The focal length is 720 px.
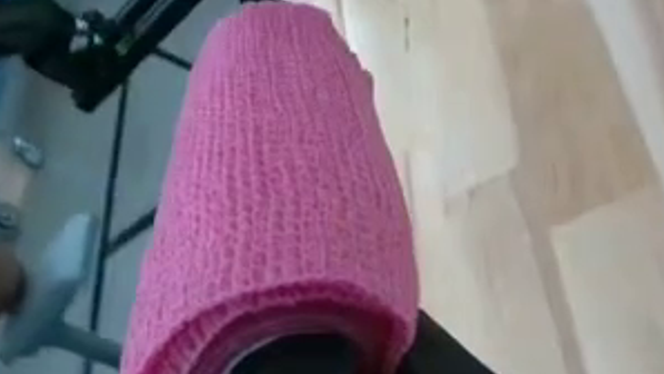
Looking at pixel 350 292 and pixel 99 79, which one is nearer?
pixel 350 292

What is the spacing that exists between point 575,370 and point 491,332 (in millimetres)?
38

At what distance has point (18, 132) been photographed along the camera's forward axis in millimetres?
3445

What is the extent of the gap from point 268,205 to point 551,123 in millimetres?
223

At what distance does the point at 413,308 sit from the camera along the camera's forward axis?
92 millimetres

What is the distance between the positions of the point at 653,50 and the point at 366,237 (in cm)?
21.9

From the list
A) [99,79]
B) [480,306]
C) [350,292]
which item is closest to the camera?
[350,292]

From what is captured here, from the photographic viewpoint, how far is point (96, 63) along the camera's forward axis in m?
0.652

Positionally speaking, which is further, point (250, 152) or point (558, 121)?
point (558, 121)

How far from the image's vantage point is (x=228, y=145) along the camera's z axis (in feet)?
0.353

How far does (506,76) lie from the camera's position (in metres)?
0.319

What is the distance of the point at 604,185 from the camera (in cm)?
26.5

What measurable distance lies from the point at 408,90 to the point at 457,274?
0.357 feet

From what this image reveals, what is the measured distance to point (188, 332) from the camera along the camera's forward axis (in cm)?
8.3

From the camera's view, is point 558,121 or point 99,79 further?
point 99,79

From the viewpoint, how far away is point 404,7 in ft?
1.286

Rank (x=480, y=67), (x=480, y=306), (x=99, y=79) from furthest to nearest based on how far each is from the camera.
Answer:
(x=99, y=79)
(x=480, y=67)
(x=480, y=306)

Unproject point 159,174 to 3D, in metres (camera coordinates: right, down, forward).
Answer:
(-0.587, -0.041, 2.432)

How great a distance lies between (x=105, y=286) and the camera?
2402mm

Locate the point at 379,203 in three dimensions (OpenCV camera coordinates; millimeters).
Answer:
(7, 2, 101)

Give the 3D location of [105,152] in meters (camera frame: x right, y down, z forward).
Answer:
(-0.903, -0.137, 2.848)

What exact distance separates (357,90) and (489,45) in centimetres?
22.4

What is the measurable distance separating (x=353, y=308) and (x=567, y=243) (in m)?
0.200
